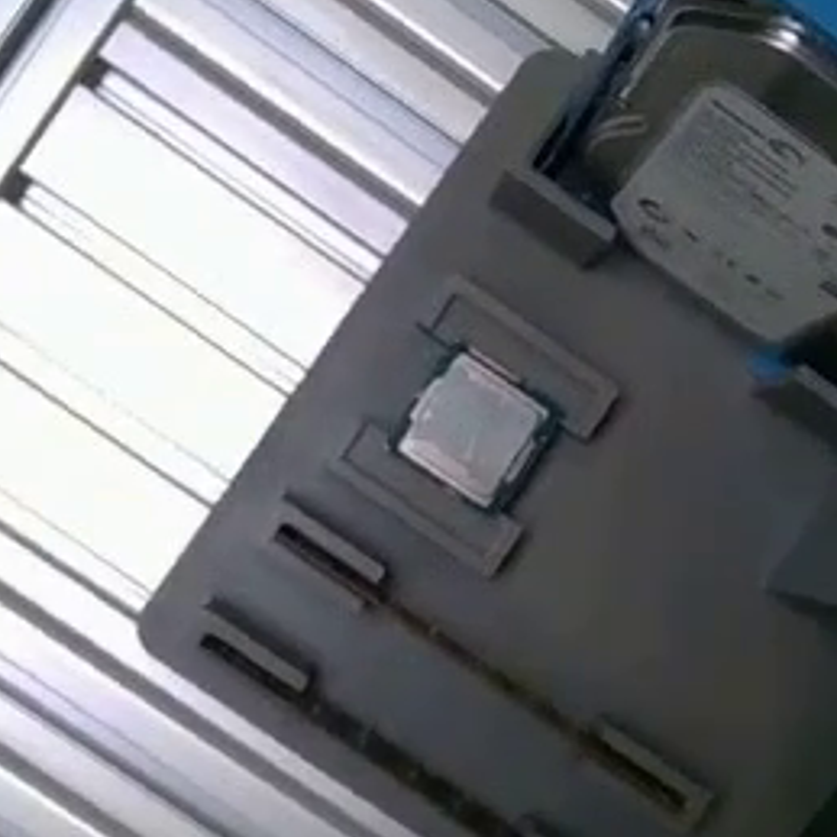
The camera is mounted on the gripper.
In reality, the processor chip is 35 millimeters wide.
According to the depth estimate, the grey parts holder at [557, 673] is 365 millimeters from the camera.
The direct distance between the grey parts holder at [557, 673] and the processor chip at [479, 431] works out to 73 millimeters.
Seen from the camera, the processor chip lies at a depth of 350 millimeters.
